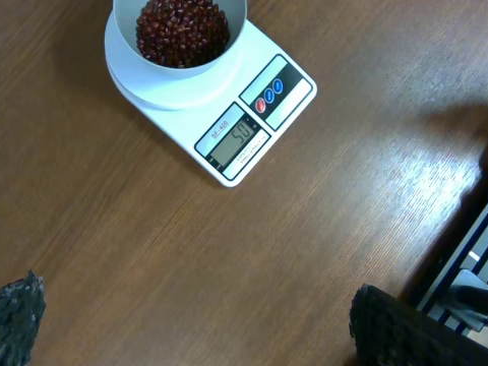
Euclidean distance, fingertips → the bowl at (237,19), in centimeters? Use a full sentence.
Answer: From the fingertips, the distance to the bowl at (237,19) comes to 28.9 cm.
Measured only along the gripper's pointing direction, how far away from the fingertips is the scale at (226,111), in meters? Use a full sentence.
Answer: The fingertips would draw level with the scale at (226,111) after a forward move of 0.280 m.
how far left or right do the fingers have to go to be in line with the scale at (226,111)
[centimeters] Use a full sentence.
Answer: Measured left/right from the fingertips, the scale at (226,111) sits 2.5 cm right.
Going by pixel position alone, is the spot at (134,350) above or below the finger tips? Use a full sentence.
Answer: In the image, the spot at (134,350) is below the finger tips.
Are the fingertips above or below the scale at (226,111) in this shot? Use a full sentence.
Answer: In the shot, the fingertips are below the scale at (226,111).
